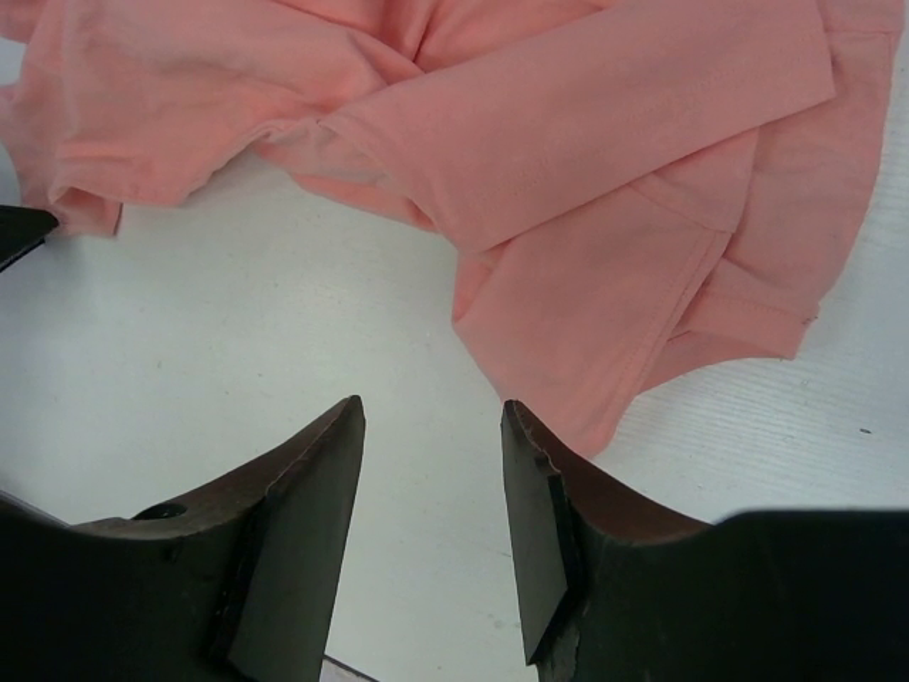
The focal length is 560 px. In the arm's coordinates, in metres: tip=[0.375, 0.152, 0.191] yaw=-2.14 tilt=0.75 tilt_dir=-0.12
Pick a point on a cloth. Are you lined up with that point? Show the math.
Cloth: pixel (597, 186)
Where the gripper would land, going straight down: (548, 326)
Gap right in the picture ≈ 0.021 m
Gap up in the picture ≈ 0.066 m
Picture right, in the arm's axes = (cos(yaw), sin(yaw)) = (cos(-2.14), sin(-2.14)) = (-0.539, -0.842)
Picture up, in the arm's axes = (-sin(yaw), cos(yaw)) = (0.842, -0.539)
Move = gap right × picture right + gap up × picture up = 0.021 × (-0.539, -0.842) + 0.066 × (0.842, -0.539) = (0.044, -0.053) m
New position = tip + move = (0.375, 0.152) + (0.044, -0.053) = (0.419, 0.099) m
Distance to move = √(0.044² + (-0.053)²) = 0.069 m
Lined up (within 0.02 m)? 0.069 ≥ 0.02, so no
